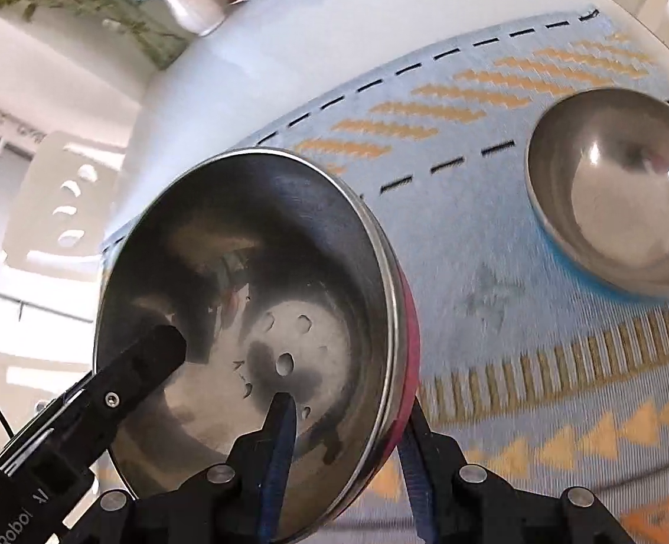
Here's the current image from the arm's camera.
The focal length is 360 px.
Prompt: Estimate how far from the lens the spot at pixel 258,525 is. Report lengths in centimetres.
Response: ~6.0 centimetres

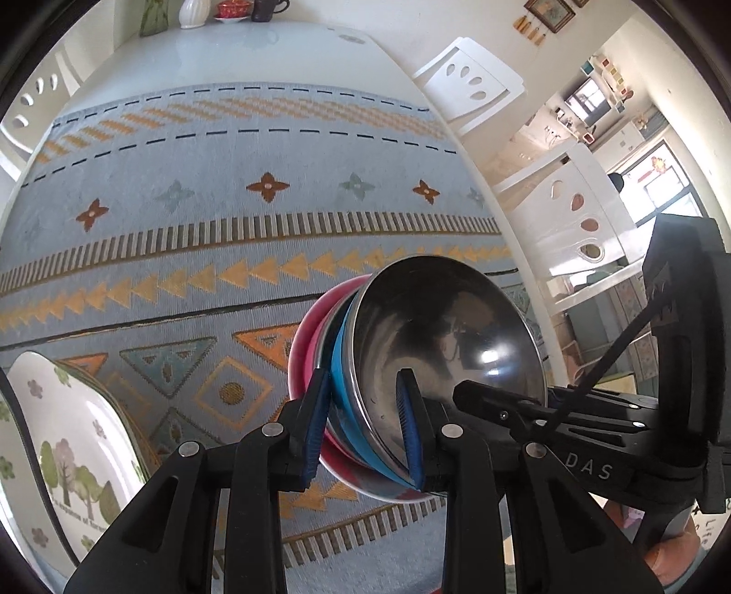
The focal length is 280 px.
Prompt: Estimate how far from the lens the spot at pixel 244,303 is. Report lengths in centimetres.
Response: ~20.9 centimetres

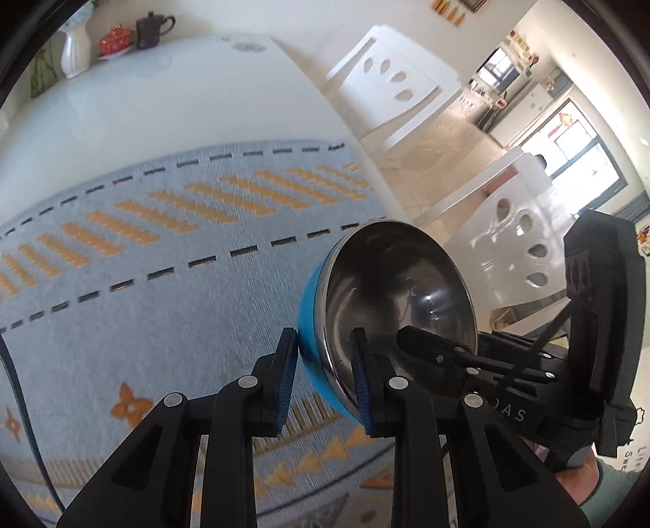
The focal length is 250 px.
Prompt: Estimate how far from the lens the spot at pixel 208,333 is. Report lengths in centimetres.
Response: ~18.2 centimetres

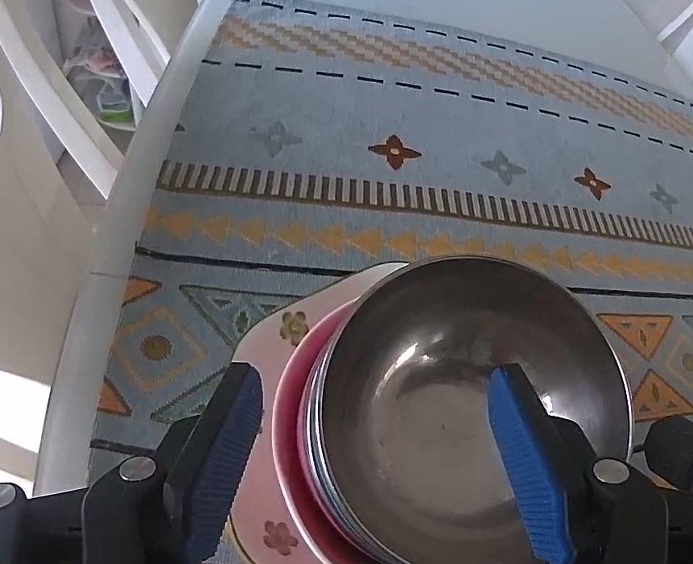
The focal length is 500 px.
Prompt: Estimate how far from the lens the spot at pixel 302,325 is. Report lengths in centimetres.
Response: ~25.4 centimetres

